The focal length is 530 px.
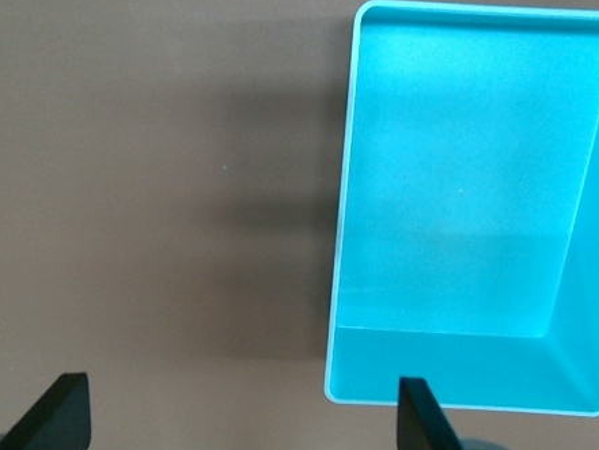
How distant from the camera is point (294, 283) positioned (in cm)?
52.3

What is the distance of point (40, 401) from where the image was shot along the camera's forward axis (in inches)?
5.16

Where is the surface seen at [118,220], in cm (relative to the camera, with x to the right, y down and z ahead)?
(-17.4, -0.4, 49.9)

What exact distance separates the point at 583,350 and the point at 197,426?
0.400 m

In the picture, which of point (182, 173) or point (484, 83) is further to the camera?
point (182, 173)

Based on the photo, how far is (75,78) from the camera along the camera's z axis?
448 millimetres

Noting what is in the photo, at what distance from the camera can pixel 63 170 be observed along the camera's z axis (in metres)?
0.480

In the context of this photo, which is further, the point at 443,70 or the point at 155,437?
the point at 155,437

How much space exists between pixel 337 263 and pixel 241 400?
257 millimetres

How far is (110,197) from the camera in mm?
491

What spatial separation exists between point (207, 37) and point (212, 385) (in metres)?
0.358

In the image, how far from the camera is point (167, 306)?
534mm

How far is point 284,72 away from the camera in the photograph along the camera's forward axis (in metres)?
0.447

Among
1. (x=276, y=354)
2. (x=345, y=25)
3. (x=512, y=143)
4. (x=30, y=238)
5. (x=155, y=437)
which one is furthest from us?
(x=155, y=437)

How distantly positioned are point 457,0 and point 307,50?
0.128 metres

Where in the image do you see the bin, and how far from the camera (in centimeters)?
(477,347), 52.6 centimeters

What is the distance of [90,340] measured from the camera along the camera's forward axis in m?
0.551

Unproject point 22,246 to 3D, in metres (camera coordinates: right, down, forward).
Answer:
(-0.274, 0.021, 0.510)
